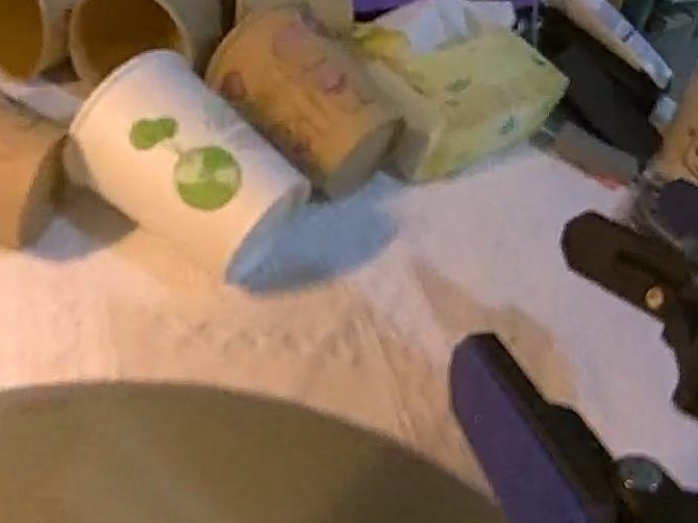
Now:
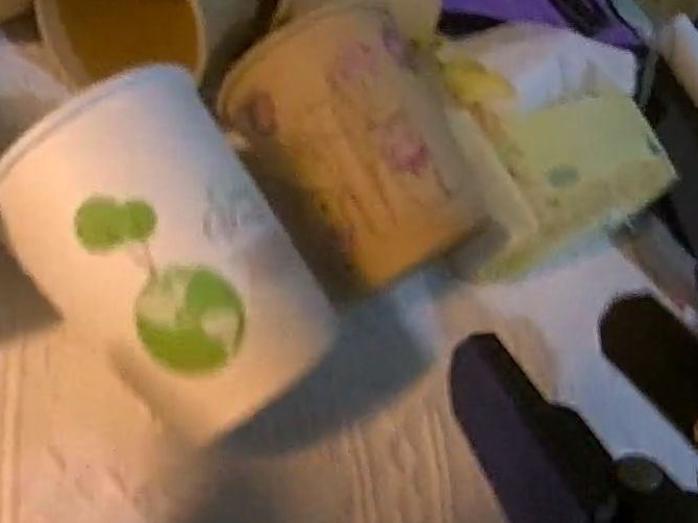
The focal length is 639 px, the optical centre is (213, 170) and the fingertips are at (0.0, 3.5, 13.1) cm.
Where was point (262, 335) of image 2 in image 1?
[252, 177]
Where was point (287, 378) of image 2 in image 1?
[273, 201]
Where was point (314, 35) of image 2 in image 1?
[257, 26]
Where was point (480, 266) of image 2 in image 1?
[416, 165]
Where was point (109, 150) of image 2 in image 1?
[142, 95]
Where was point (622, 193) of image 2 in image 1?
[516, 94]
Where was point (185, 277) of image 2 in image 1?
[200, 153]
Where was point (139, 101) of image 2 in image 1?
[154, 68]
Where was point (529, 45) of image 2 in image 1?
[415, 6]
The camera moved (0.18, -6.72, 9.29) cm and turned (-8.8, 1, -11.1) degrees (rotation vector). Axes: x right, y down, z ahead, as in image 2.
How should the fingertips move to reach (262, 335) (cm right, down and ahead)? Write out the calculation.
In image 1: (252, 177)
Lens distortion: small
With the camera's turn undone = (252, 177) rotated by (8.8, -1, 11.1) degrees = (249, 85)
Shift in y = 85 - 335 = -250 px
Pixels from centre = 85 - 170 = -85 px
Depth = (focal length * move down - pixels from centre * move ahead) / shift = (639 * (-6.72) - (-85) * 9.29) / (-250) = (-4294.08 - (-789.65)) / (-250) = -3504.43 / (-250) = 14.0 cm
Right of the camera = (x - centre x) * depth / focal length = (262 - 213) * 14.0 / 639 = 1.1 cm
Down from the camera = (y - centre y) * depth / focal length = (335 - 170) * 14.0 / 639 = 3.6 cm
Offset = (right, down, depth) - fingertips = (1.1, 3.6, 14.0) - (0.0, 3.5, 13.1) = (1.1, 0.1, 0.9) cm
Between the fingers? maybe
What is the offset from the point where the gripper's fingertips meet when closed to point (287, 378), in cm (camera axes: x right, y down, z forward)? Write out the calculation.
In image 1: (273, 201)
Lens distortion: small
With the camera's turn undone = (273, 201) rotated by (8.8, -1, 11.1) degrees = (264, 113)
Shift in y = 113 - 378 = -265 px
Pixels from centre = 113 - 170 = -57 px
Depth = (focal length * move down - pixels from centre * move ahead) / shift = (639 * (-6.72) - (-57) * 9.29) / (-265) = (-4294.08 - (-529.53)) / (-265) = -3764.55 / (-265) = 14.2 cm
Right of the camera: about 1.7 cm
Down from the camera: about 4.8 cm
Offset = (right, down, depth) - fingertips = (1.7, 4.8, 14.2) - (0.0, 3.5, 13.1) = (1.7, 1.3, 1.1) cm
Between the fingers? maybe
